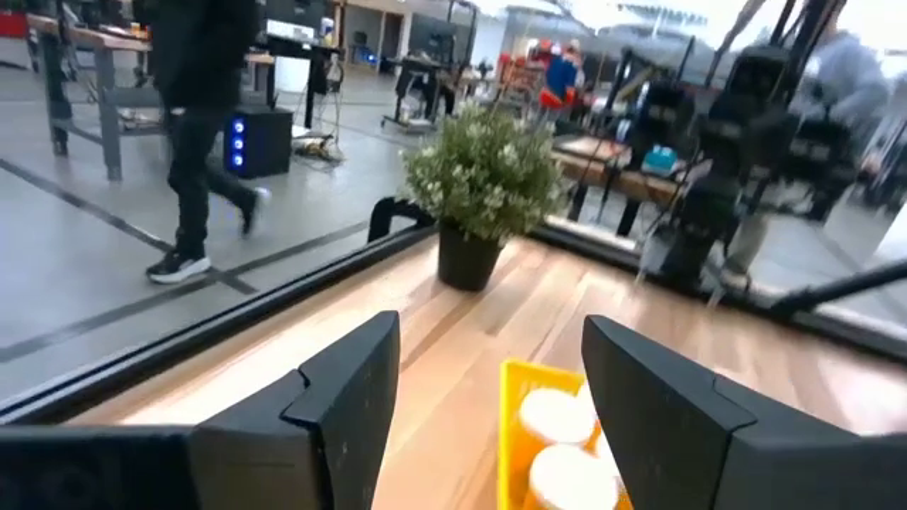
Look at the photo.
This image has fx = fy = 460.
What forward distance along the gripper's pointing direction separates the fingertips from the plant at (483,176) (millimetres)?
385 mm
